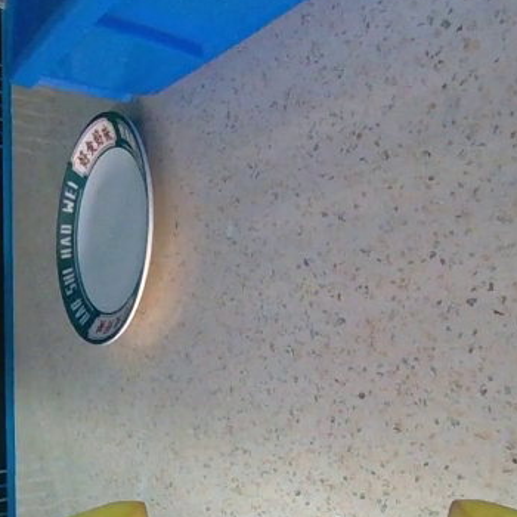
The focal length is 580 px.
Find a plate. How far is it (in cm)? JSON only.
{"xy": [104, 210], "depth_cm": 47.4}
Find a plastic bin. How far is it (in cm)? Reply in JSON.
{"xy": [117, 25], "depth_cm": 29.9}
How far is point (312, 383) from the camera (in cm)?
29.3
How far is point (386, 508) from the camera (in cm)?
25.5
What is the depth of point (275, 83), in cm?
31.5
